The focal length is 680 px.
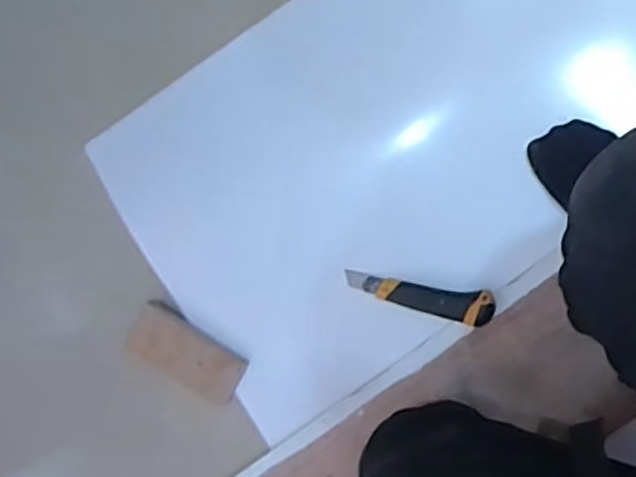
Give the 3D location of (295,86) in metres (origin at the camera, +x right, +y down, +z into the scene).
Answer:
(-0.021, -0.176, 0.832)

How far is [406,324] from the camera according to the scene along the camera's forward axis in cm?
86.9

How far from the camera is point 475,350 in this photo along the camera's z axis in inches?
29.58

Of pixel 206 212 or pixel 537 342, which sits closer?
pixel 537 342

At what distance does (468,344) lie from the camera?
2.476 feet

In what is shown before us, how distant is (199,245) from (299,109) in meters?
0.196

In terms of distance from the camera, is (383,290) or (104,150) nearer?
(383,290)

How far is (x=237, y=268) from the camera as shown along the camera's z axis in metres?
0.845

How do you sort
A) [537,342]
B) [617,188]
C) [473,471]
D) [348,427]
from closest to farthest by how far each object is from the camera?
[617,188] → [473,471] → [537,342] → [348,427]

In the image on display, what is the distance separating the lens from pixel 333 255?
0.852 m

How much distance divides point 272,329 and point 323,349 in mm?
69

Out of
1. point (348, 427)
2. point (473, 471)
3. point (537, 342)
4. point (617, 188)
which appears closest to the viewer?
point (617, 188)

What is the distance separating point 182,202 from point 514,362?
1.369 feet

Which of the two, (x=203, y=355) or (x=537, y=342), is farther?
(x=203, y=355)

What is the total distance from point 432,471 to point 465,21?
505 mm

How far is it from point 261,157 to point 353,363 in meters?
0.278

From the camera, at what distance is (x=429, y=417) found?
65.3 centimetres

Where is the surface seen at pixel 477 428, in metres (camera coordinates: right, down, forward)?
(0.146, 0.176, 0.607)

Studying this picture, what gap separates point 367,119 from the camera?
0.840 metres

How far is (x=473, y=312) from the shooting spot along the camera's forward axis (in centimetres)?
73.8

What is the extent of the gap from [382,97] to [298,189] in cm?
14.9

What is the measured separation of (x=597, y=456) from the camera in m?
0.499

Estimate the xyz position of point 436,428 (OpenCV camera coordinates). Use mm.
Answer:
(113, 184, 640)
